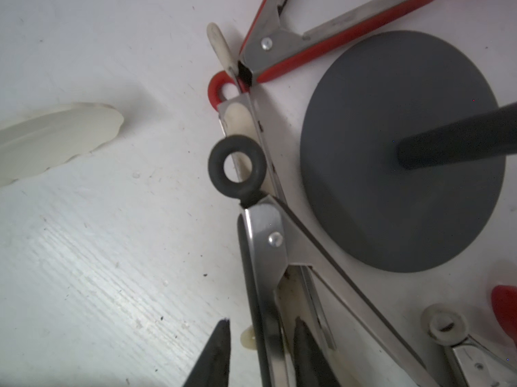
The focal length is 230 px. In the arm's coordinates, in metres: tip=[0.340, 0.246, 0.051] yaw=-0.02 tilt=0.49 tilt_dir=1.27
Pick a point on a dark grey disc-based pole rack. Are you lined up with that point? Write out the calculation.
Dark grey disc-based pole rack: at (355, 159)
Spot straight below the gripper: (261, 334)
Gap right in the image ≈ 0.062 m
Gap up in the image ≈ 0.077 m
Image right, in the arm's axes = (cos(yaw), sin(yaw)) = (cos(-0.02), sin(-0.02)) = (1.000, -0.020)
Image up, in the arm's axes = (-sin(yaw), cos(yaw)) = (0.020, 1.000)
Move = gap right × image right + gap up × image up = 0.062 × (1.000, -0.020) + 0.077 × (0.020, 1.000) = (0.064, 0.076) m
New position = tip + move = (0.340, 0.246) + (0.064, 0.076) = (0.404, 0.322) m
Length of the move = √(0.064² + 0.076²) = 0.099 m
Lined up (within 0.02 m)? 0.099 ≥ 0.02, so no
